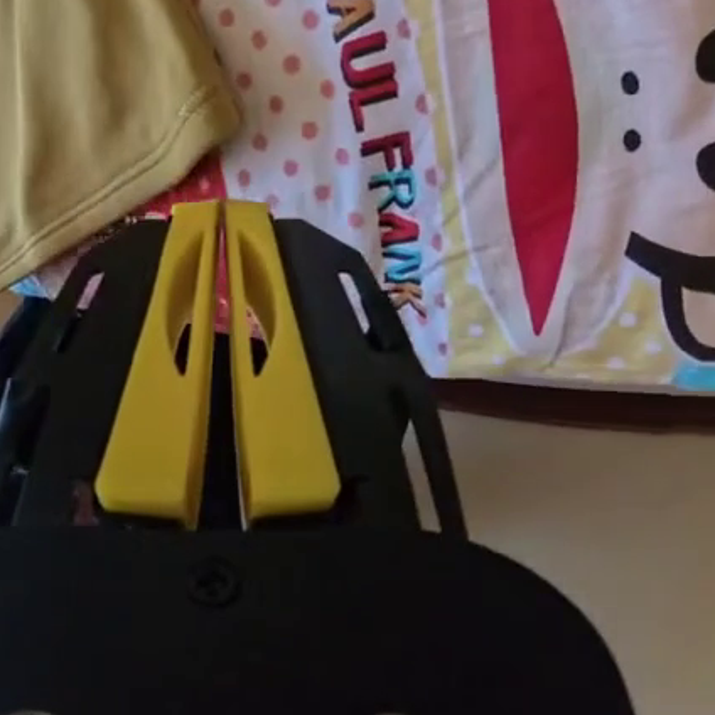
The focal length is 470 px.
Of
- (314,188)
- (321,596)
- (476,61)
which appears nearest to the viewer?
(321,596)

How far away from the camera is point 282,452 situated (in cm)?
7.1

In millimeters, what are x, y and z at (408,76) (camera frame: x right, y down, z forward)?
(29, -119, 184)

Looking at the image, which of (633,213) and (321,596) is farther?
(633,213)

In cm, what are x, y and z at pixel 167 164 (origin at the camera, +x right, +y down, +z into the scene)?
(-11.1, -11.3, 24.6)

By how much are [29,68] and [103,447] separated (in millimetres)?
343

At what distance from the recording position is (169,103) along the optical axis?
217mm

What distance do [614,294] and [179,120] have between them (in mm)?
242

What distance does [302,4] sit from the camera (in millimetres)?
172

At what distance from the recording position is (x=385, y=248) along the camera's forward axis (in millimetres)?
256

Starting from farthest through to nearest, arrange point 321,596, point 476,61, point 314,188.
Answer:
point 314,188, point 476,61, point 321,596

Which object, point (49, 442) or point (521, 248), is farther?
point (521, 248)

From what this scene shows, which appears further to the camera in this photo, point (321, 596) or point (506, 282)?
point (506, 282)

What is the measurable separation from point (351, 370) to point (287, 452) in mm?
19

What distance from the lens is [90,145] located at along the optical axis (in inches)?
10.45

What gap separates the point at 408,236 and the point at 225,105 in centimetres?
12.0

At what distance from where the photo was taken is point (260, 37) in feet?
0.62

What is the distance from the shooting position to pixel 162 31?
0.612 ft

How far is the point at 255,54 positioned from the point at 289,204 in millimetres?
86

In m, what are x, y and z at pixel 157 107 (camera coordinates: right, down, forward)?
(-0.110, -0.140, 0.222)

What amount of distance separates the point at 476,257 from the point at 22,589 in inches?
8.85

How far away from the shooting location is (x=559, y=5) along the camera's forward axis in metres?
0.14

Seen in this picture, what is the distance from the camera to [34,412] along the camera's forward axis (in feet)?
0.21
